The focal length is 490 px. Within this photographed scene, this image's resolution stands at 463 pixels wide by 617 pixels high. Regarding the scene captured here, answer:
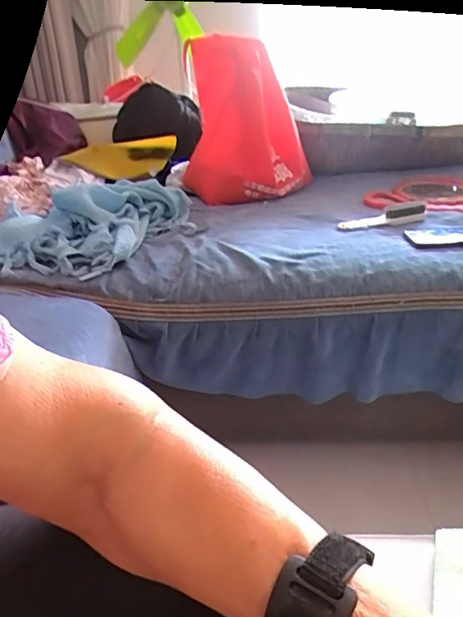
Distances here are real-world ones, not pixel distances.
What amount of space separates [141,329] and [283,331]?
22.6 centimetres

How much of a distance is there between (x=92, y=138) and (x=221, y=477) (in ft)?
4.92

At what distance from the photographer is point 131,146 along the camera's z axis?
1.47m

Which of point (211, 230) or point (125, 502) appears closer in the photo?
point (125, 502)

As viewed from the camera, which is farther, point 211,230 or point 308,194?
point 308,194

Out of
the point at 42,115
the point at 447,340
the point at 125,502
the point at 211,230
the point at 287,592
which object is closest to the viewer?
the point at 287,592

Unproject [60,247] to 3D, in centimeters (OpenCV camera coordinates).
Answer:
(-29.5, -10.5, 84.9)

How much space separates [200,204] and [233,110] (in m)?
0.21

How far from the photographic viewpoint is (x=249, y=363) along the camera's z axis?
0.85 metres

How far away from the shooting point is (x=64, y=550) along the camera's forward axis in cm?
29.4

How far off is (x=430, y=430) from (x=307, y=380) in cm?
31.3

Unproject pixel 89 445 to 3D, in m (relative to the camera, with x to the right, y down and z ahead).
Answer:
(-0.072, 0.069, 0.249)

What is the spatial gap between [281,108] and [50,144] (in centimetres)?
68.1

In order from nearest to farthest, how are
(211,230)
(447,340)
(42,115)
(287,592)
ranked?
(287,592), (447,340), (211,230), (42,115)

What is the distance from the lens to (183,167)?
1278 mm

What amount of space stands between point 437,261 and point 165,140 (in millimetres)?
885

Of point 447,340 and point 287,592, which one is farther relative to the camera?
point 447,340

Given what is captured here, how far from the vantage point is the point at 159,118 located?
142.7 centimetres

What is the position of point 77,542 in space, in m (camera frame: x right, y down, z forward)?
(-0.092, 0.140, 0.294)

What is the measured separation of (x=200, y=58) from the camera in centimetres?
117.0

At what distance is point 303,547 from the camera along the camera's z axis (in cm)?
23.8

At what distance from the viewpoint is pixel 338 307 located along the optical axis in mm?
772

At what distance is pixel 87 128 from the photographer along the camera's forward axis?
1.56m
